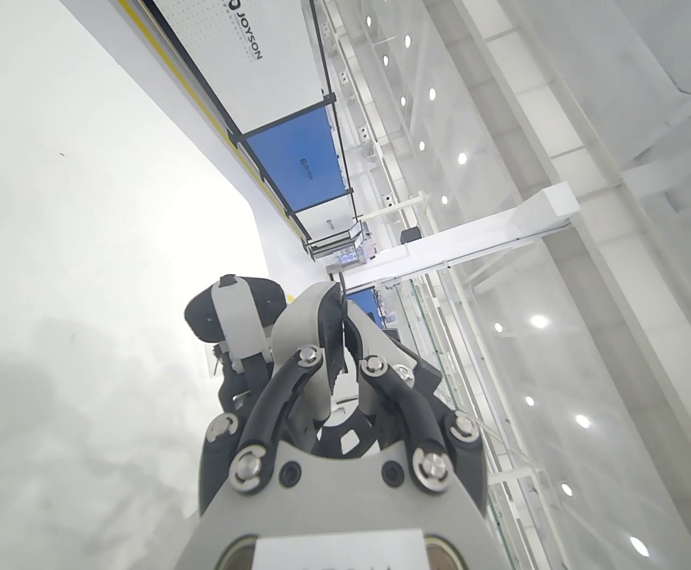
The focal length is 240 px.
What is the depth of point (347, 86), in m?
4.436
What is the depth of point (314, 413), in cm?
9.8
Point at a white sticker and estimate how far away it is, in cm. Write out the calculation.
Pixel: (387, 549)
Endpoints: (255, 549), (425, 549)
Apparent size = 425 - 255 = 170 px
Actual size ≈ 3.3 cm
Depth = focal length × actual size / apparent size = 240 × 3.3 / 170 = 4.7 cm
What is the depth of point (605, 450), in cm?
264.8
